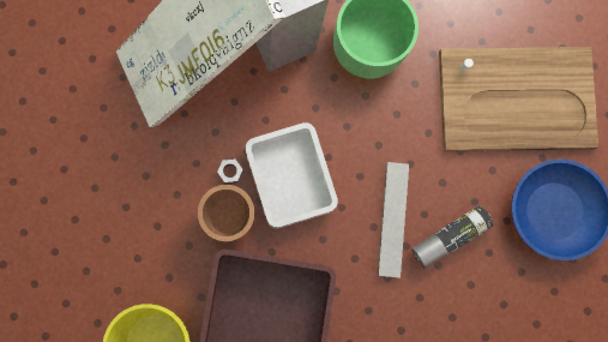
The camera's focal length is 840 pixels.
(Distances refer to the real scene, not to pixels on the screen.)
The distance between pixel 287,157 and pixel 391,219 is 0.10 m.
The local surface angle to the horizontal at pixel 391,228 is 0°.
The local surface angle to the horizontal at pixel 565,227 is 0°.
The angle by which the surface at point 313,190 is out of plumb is 90°.
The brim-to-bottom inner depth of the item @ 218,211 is 0.04 m.
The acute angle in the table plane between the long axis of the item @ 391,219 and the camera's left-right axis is 85°.
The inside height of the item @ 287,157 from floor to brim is 0.02 m.
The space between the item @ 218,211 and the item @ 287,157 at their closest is 0.01 m.
